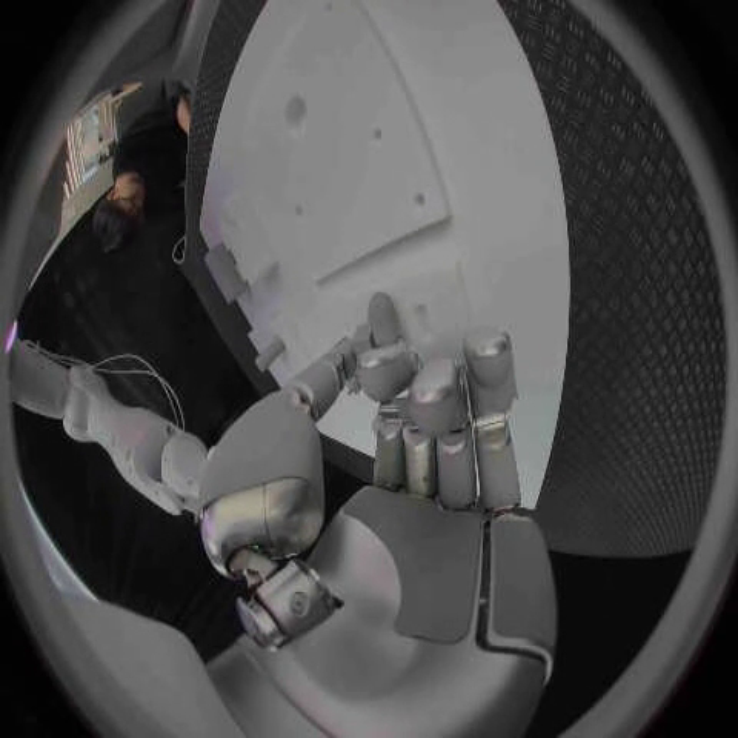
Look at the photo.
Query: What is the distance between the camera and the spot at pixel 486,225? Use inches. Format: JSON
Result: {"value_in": 2.9}
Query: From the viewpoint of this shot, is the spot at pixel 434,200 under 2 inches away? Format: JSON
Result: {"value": false}
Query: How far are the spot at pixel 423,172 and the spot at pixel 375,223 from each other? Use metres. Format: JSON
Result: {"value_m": 0.033}
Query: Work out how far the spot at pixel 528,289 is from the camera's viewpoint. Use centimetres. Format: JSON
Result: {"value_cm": 7.8}
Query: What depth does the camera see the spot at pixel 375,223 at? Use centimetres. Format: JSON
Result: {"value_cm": 9.5}
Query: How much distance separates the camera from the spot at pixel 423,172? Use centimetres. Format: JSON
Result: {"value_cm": 7.0}
